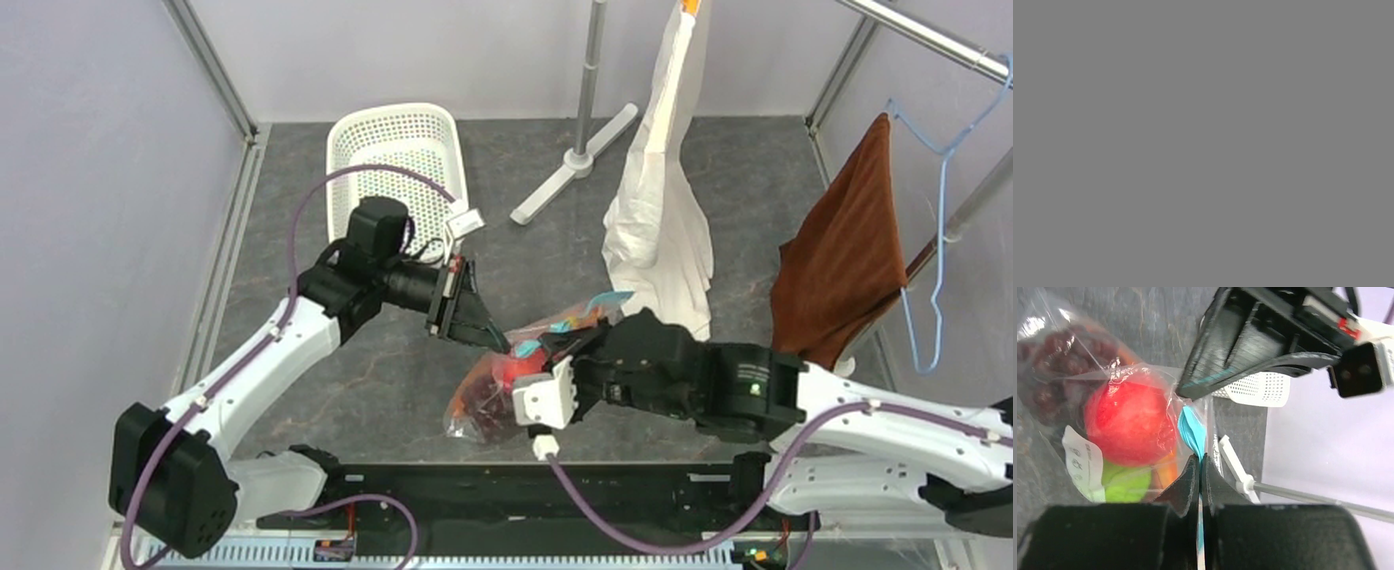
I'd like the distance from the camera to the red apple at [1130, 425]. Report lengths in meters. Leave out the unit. 0.198
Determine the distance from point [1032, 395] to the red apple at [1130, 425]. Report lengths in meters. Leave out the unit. 0.195
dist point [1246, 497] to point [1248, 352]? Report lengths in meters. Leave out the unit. 0.592
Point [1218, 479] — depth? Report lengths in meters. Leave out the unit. 0.103
